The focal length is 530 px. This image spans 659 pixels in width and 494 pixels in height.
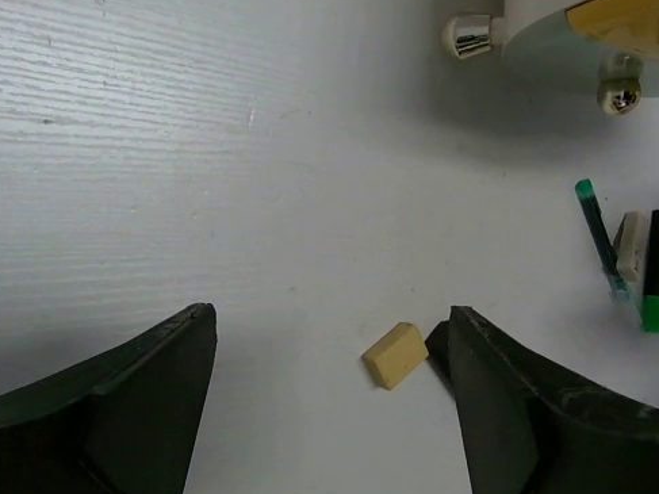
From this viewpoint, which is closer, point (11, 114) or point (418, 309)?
point (11, 114)

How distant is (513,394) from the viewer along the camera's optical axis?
88 millimetres

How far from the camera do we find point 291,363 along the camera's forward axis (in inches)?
10.30

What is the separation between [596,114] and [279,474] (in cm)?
32.7

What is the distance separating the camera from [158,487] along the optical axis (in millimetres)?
108

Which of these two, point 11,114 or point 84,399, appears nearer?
point 84,399

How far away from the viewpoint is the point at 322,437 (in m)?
0.275

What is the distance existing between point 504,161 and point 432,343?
124 millimetres

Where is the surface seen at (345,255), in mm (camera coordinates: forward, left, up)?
(274, -9, -4)

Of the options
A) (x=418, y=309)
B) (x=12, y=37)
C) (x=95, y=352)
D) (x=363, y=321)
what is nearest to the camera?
(x=12, y=37)

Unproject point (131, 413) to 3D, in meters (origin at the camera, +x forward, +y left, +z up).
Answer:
(0.095, 0.035, -0.030)

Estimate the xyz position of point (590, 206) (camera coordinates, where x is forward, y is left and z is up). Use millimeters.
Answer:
(380, -191, 30)

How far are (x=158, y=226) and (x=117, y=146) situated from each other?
0.116 ft

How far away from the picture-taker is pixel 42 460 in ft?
0.224

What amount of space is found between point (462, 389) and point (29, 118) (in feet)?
0.576

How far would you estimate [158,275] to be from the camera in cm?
22.4

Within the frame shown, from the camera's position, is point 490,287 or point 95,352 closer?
point 95,352

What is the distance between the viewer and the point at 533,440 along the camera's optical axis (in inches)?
3.08

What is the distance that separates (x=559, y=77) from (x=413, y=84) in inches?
3.43

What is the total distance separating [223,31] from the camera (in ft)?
0.755

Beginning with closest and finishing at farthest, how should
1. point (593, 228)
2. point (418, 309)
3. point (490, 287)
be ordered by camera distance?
1. point (418, 309)
2. point (490, 287)
3. point (593, 228)

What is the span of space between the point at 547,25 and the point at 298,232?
141 millimetres

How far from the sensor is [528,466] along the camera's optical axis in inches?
3.17
